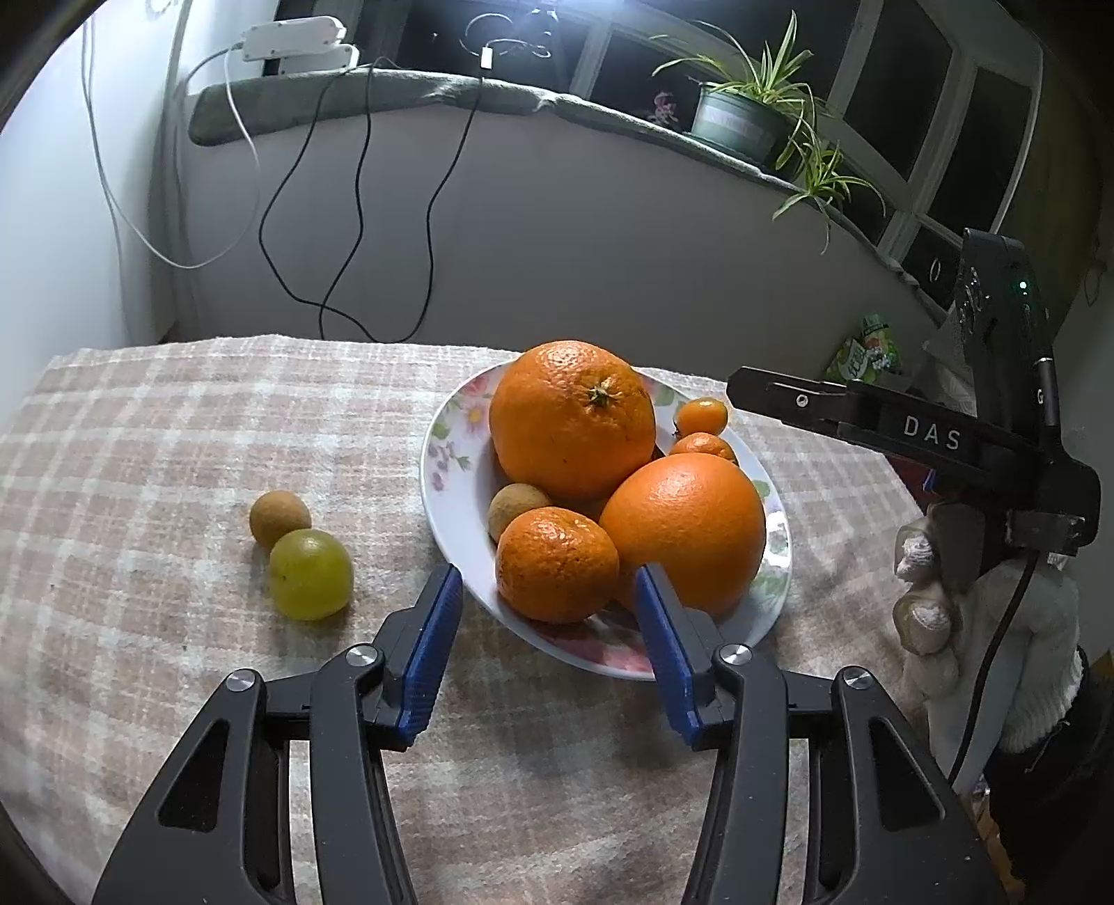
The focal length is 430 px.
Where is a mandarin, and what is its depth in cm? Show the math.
Location: (557, 564)
Edge pixels: (496, 565), (620, 565)
Apparent size = 620 - 496 = 124 px
True size ≈ 3.8 cm
Distance from the camera = focal length × true size / apparent size = 430 × 3.8 / 124 = 13.2 cm
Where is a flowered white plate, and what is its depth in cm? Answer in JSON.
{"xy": [445, 487], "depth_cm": 16.5}
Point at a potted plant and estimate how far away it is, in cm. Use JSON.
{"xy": [737, 125], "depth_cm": 43.9}
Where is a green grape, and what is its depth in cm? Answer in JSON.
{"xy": [310, 573], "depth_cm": 12.6}
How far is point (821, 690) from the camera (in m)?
0.066
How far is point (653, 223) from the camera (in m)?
0.502
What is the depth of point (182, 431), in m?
0.171
